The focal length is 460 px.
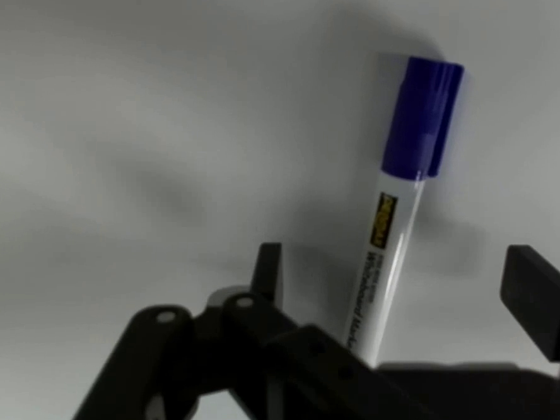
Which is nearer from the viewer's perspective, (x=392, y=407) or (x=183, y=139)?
(x=392, y=407)

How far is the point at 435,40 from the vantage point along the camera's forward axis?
144 mm

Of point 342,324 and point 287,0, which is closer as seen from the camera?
point 287,0

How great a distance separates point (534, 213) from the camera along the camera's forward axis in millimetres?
162

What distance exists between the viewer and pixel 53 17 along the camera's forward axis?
15.2cm

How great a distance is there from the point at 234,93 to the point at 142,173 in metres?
0.045

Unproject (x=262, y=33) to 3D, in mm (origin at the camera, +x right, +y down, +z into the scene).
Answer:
(-6, -56, 148)

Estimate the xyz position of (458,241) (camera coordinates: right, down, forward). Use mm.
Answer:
(67, 12, 169)

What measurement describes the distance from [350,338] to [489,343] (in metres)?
0.060

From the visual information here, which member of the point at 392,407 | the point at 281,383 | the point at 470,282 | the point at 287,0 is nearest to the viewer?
the point at 392,407

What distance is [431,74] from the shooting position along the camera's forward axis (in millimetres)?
138

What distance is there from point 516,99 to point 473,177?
0.029 m

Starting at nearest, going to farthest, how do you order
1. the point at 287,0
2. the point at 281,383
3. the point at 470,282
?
1. the point at 281,383
2. the point at 287,0
3. the point at 470,282

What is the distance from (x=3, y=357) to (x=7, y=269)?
45 millimetres

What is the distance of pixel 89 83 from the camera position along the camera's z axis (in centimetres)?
15.9

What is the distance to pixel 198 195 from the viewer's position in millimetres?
171

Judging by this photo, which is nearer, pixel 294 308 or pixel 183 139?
pixel 183 139

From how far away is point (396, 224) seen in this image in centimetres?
15.3

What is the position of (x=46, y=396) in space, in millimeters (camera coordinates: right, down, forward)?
(-102, 83, 212)

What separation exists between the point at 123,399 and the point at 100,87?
0.109m

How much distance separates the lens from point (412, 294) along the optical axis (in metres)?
0.179

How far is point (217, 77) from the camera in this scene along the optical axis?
0.154 m

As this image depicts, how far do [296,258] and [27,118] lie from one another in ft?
0.348
